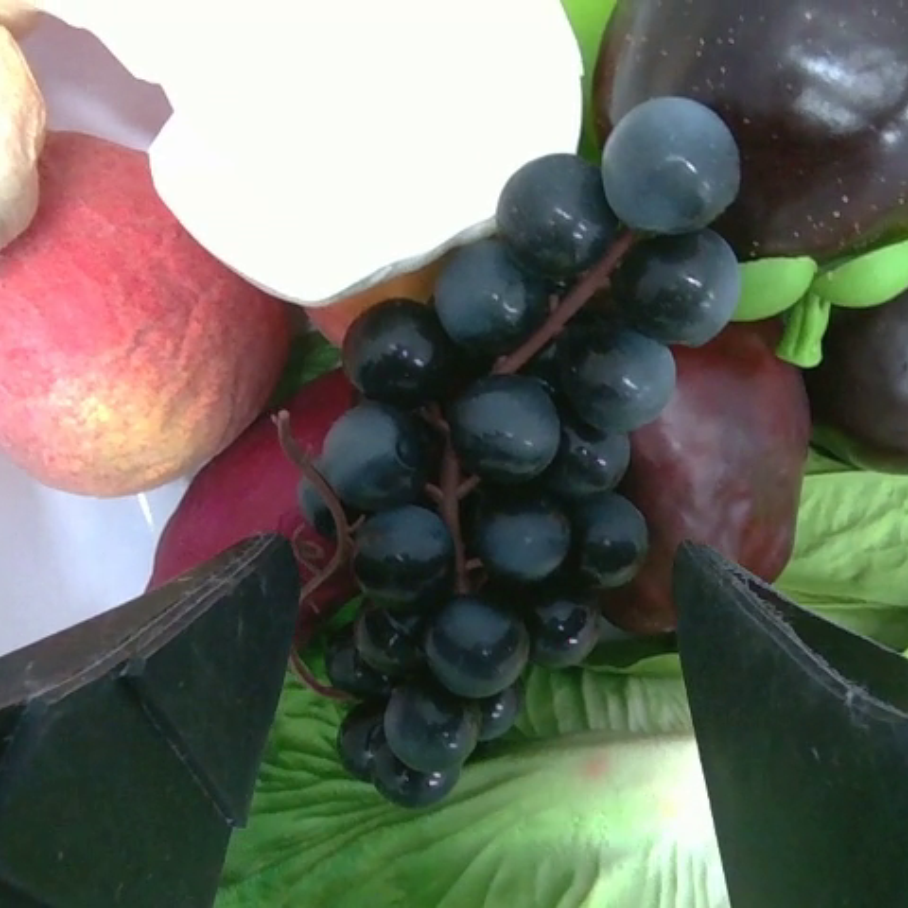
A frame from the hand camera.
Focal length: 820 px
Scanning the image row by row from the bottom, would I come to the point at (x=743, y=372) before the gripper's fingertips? No.
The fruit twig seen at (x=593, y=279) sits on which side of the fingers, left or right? Right!
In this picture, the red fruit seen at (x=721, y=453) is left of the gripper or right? My answer: right.
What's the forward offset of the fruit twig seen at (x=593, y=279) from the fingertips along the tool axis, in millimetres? Something like 18 millimetres.
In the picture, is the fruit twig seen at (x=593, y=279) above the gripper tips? Yes.
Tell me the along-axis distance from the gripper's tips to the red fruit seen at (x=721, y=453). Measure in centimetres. The red fruit seen at (x=721, y=453) is 2.3 centimetres ahead.
